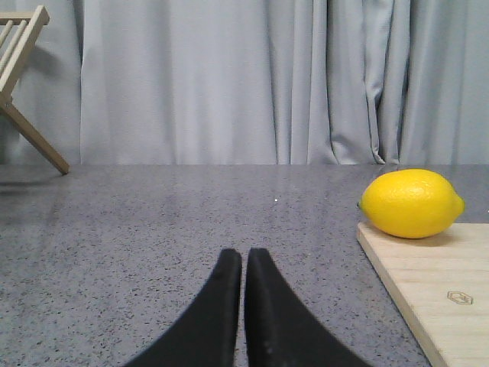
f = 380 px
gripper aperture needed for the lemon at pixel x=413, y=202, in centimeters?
Looks like 7.4 centimeters.
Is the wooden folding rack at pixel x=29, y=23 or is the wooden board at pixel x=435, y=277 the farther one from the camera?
The wooden folding rack is deeper.
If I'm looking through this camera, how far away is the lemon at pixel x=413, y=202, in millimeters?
Approximately 336 millimeters.
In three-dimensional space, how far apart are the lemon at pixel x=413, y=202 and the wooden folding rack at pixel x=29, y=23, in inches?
22.7 inches
